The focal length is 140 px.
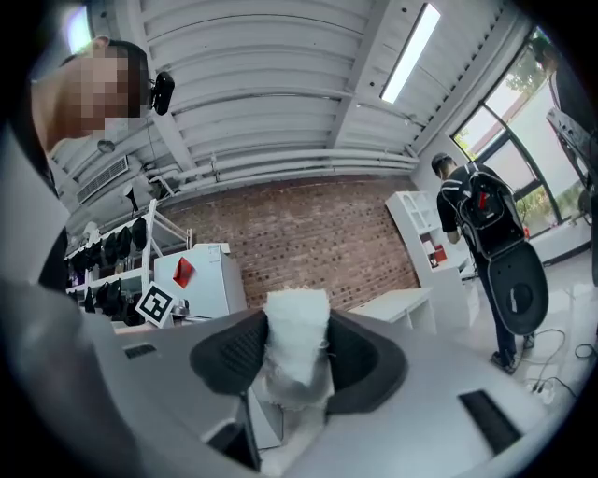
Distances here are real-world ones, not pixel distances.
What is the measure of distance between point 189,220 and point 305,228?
139.8 centimetres

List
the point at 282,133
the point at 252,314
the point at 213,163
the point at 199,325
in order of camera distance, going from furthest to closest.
the point at 282,133, the point at 213,163, the point at 252,314, the point at 199,325

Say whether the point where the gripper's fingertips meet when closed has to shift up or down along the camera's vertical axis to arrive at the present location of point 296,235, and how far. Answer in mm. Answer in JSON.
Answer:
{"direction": "up", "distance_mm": 96}

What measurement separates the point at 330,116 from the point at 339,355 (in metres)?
2.135

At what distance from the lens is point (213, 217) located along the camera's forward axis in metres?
1.486

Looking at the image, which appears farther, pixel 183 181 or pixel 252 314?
pixel 183 181

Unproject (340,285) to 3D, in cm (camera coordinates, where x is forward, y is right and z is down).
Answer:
(143.6, 42.6, 48.7)

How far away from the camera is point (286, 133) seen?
1.529 metres

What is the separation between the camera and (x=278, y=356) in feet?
0.308

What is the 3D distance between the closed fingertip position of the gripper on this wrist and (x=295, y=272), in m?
1.341

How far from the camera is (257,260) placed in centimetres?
140.0

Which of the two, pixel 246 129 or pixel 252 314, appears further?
pixel 246 129

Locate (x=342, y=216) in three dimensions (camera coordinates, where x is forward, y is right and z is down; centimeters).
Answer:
(173.8, 53.1, -29.9)

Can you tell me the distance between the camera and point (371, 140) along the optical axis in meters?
1.861

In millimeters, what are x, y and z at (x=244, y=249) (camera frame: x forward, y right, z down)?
(1418, -590, 107)

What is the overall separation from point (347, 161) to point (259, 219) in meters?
1.412

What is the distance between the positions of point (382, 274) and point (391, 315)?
0.788 metres

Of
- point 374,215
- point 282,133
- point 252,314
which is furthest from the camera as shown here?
point 374,215

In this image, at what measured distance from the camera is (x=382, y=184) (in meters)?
2.107

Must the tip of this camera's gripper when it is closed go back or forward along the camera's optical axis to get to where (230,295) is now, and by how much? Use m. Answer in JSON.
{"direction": "forward", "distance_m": 0.701}

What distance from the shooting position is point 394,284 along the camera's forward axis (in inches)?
60.29

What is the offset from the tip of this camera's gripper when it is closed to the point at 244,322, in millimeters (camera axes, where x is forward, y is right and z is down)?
(-24, -30, 2)

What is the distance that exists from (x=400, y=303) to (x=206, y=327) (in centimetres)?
135.6

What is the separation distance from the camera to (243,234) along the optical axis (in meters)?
1.470

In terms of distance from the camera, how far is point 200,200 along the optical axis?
1533mm

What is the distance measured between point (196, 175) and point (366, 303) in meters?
2.278

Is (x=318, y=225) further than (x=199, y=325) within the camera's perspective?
Yes
